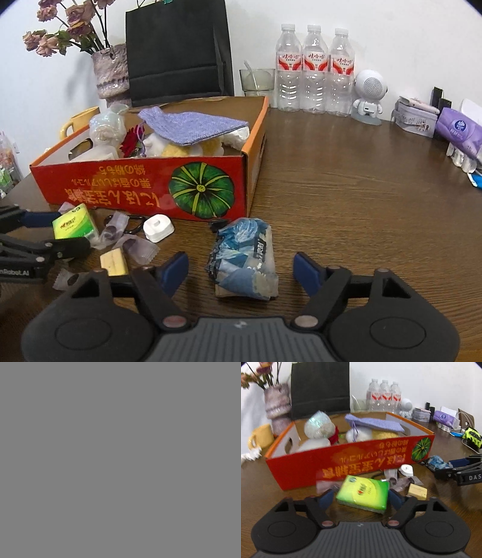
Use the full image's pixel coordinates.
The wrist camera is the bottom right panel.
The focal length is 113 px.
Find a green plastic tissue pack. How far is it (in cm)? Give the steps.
Location: (364, 493)
Endpoints: (340, 487), (387, 498)
Size in the image = √((387 − 340)² + (498 − 487)²) = 48 px
Real size ≈ 6.6 cm
Distance = focal length × real size / size in the image = 113 × 6.6 / 48 = 15.5 cm
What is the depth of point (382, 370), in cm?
45.7
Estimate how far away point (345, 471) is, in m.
0.18
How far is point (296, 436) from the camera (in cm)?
29.7
